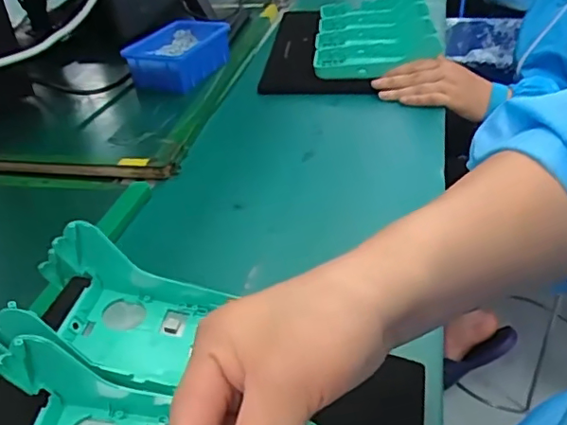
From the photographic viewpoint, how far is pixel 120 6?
2.466 feet

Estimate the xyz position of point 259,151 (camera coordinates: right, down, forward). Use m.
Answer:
(-0.027, -0.070, 0.640)

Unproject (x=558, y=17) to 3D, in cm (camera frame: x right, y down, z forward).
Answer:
(40.6, -28.7, 81.6)

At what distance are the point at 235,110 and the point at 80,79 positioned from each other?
366 millimetres

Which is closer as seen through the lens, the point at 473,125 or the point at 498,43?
the point at 473,125

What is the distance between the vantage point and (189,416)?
21.1 centimetres

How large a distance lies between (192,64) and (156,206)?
0.291m

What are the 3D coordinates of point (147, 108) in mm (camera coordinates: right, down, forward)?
(-175, -133, 709)

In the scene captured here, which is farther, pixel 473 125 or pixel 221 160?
pixel 473 125

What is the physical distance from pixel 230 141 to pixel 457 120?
0.299m

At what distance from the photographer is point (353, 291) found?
223 mm

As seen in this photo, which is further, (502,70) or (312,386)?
(502,70)

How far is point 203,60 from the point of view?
30.62 inches

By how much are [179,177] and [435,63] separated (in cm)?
36.4

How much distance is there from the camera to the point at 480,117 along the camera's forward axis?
0.724 metres

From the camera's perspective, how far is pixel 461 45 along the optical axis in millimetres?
1446

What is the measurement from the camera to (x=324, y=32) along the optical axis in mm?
891

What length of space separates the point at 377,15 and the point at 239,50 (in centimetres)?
23.8

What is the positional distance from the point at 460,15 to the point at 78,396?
4.614 ft

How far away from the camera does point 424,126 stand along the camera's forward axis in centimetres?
67.2

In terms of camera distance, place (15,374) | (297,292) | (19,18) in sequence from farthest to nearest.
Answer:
(19,18)
(15,374)
(297,292)

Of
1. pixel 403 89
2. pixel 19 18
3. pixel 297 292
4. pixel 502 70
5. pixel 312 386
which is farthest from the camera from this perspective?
pixel 502 70

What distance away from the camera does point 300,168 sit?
2.078 feet
